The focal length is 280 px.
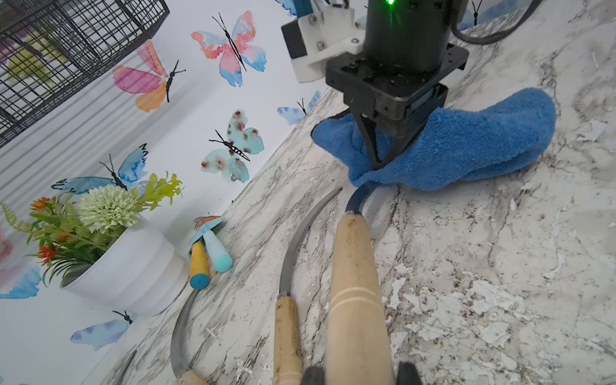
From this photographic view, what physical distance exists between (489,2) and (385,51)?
0.487 metres

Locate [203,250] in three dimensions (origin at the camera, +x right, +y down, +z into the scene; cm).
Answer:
(-16.6, 9.1, 49.4)

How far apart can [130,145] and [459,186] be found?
1.771 ft

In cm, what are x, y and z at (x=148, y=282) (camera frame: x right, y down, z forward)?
(-22.3, 12.2, 43.6)

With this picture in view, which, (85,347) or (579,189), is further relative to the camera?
(85,347)

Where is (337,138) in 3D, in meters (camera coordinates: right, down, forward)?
(0.028, -0.044, 0.256)

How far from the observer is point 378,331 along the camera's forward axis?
0.298 feet

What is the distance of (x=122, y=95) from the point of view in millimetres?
546

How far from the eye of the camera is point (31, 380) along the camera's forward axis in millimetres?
476

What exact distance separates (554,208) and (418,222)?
107mm

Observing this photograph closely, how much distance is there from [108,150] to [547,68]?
2.104ft

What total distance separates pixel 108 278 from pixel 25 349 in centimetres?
21.0

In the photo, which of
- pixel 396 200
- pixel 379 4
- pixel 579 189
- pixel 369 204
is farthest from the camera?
pixel 369 204

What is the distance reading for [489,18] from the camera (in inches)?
19.72

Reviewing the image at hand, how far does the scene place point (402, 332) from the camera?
19.9 cm

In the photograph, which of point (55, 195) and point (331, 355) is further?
point (55, 195)

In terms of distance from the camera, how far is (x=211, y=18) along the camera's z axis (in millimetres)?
620

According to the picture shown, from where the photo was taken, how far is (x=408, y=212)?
0.277 m

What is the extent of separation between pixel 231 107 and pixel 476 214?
0.543 m

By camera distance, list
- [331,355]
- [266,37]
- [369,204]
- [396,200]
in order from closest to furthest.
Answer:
[331,355]
[396,200]
[369,204]
[266,37]

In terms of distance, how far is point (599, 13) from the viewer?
29.7 cm

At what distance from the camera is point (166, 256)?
46.2 cm

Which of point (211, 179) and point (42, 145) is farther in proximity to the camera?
point (211, 179)
